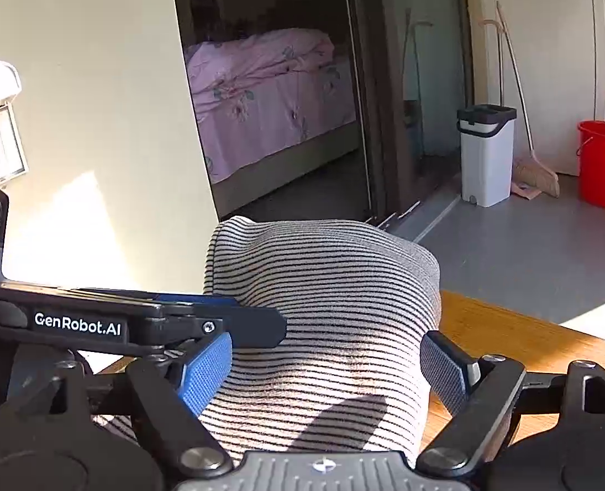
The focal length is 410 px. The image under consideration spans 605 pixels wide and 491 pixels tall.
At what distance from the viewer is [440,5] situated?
1686 millimetres

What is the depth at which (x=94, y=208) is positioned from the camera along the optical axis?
59.3 centimetres

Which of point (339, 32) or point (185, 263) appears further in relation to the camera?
point (339, 32)

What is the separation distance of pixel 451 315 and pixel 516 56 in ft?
6.210

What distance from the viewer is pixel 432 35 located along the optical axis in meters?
1.749

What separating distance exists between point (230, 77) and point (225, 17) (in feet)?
0.797

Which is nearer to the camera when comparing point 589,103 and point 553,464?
point 553,464

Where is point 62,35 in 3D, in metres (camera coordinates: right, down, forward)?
(-0.360, -0.308, 0.473)

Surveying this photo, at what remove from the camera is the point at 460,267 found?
4.184ft

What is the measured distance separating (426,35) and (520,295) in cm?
134.6

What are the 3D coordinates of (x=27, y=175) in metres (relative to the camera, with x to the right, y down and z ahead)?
(-0.398, -0.099, 0.489)

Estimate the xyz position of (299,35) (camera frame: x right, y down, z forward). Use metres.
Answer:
(-0.022, -0.941, 1.666)

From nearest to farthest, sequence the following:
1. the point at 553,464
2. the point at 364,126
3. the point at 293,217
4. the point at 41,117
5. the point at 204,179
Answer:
the point at 553,464 < the point at 41,117 < the point at 204,179 < the point at 364,126 < the point at 293,217

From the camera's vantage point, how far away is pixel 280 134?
5.870ft

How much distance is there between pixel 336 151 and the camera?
2137 millimetres

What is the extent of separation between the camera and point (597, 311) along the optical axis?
37.72 inches

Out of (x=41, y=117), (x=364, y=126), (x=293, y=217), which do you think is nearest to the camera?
(x=41, y=117)

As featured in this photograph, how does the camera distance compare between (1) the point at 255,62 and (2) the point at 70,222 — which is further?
(1) the point at 255,62

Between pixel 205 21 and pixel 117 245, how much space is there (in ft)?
3.515

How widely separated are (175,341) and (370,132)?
52.48 inches

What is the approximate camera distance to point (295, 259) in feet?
0.775

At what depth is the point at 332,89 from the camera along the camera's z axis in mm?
1961

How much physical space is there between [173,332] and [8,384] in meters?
0.093
